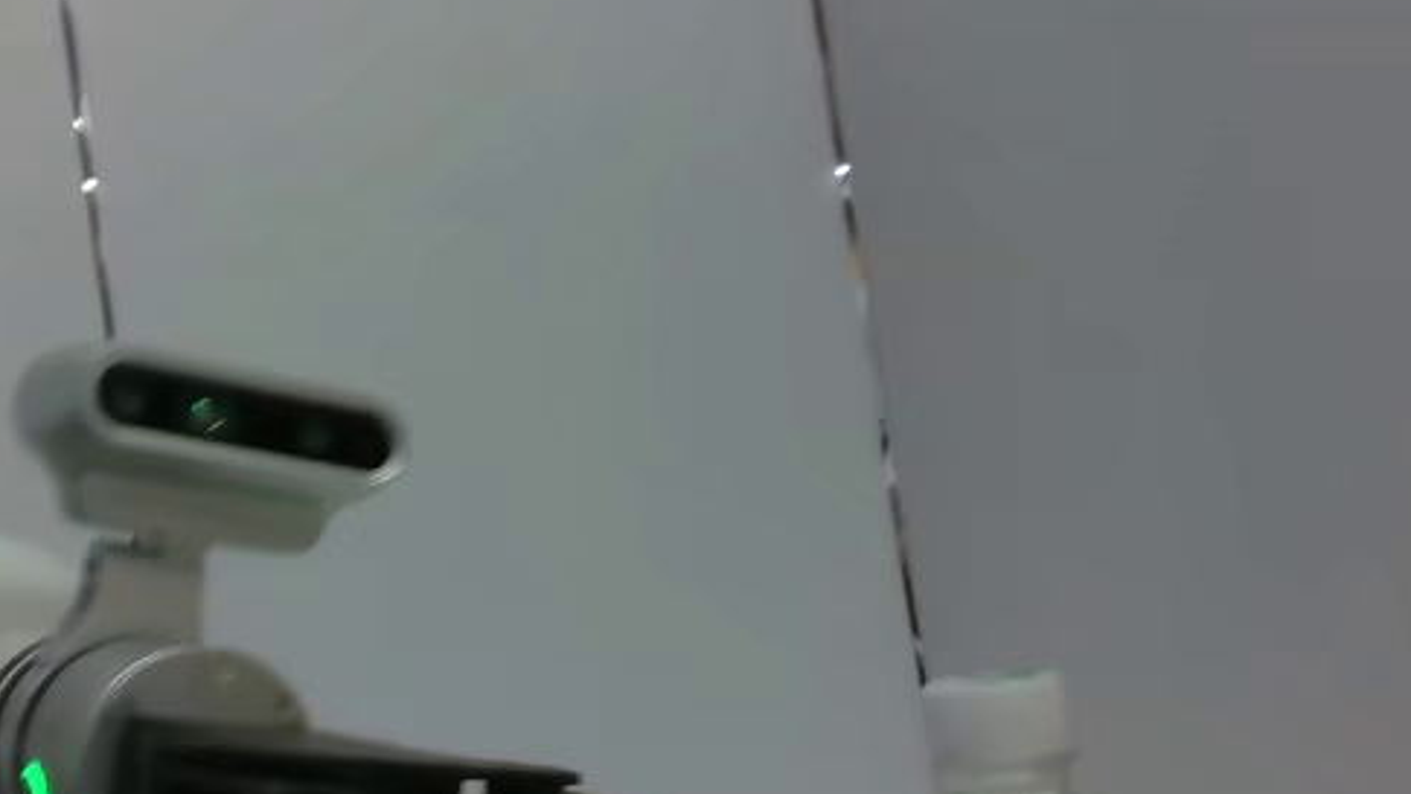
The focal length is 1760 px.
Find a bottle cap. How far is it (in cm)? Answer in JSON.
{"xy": [987, 722], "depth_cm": 39.4}
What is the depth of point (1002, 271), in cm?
86.7
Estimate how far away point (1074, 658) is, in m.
0.85
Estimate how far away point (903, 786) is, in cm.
95.6
